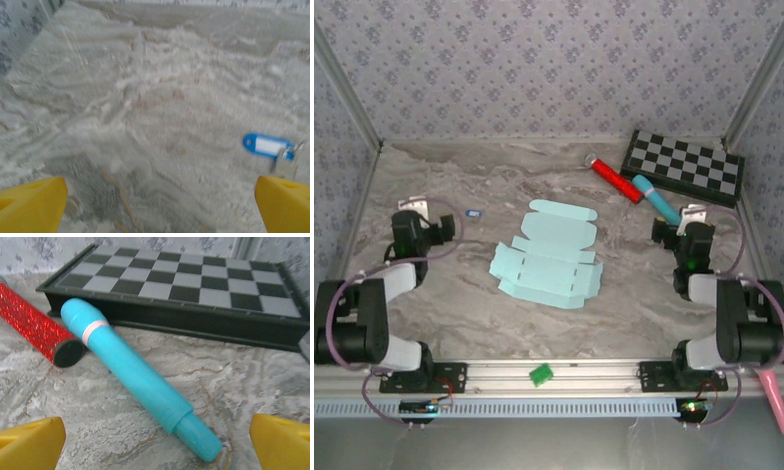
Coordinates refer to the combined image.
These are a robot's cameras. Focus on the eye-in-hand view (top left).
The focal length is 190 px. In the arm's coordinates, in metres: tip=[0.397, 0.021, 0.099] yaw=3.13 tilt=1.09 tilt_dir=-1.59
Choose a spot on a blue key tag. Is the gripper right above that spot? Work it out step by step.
Blue key tag: at (267, 144)
Spot straight below the gripper: (160, 217)
Error right in the image ≈ 0.108 m
Error up in the image ≈ 0.065 m
Image right, in the arm's axes = (cos(yaw), sin(yaw)) = (cos(3.13), sin(3.13)) = (-1.000, 0.012)
Image up, in the arm's axes = (-sin(yaw), cos(yaw)) = (-0.012, -1.000)
Move = error right × image right + error up × image up = 0.108 × (-1.000, 0.012) + 0.065 × (-0.012, -1.000) = (-0.109, -0.064) m
Target = tip + move = (0.397, 0.021) + (-0.109, -0.064) = (0.288, -0.043) m
Length of the move = √((-0.109)² + (-0.064)²) = 0.126 m
Lined up (within 0.02 m)? 0.126 ≥ 0.02, so no
